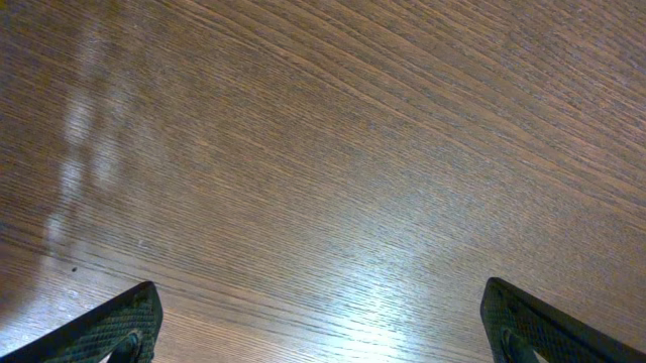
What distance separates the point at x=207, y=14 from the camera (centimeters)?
15.7 centimeters
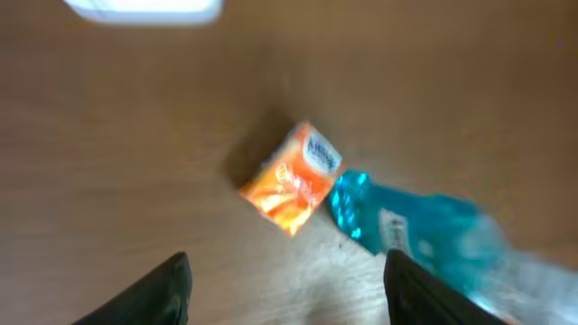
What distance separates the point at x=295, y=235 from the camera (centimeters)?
26.1 centimeters
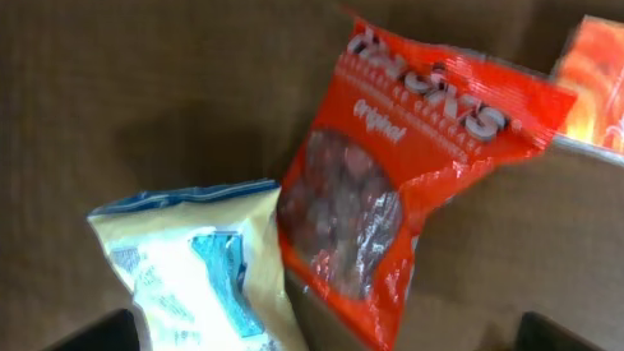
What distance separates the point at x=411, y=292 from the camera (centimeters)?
23.6 centimeters
